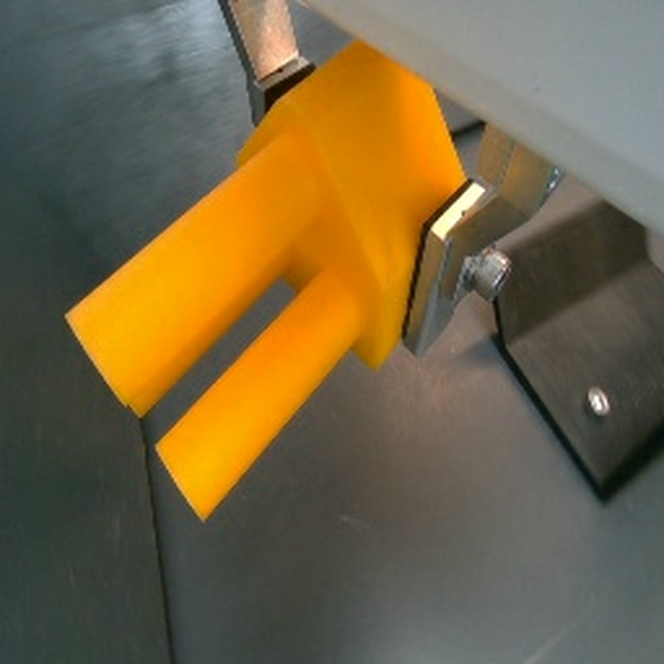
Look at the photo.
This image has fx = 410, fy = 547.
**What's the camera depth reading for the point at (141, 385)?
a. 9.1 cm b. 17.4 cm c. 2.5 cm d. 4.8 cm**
a

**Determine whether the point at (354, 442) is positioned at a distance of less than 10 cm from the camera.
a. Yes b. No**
b

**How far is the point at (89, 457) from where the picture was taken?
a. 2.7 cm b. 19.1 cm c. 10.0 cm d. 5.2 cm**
b

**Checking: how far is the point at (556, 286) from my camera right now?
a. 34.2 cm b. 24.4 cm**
b

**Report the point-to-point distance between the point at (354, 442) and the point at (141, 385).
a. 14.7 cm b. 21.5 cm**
a

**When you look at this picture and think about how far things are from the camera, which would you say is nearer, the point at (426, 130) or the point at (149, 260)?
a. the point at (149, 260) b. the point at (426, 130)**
a

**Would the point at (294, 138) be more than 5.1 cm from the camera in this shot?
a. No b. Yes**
b

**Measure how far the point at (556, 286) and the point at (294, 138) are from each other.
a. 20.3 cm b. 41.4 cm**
a

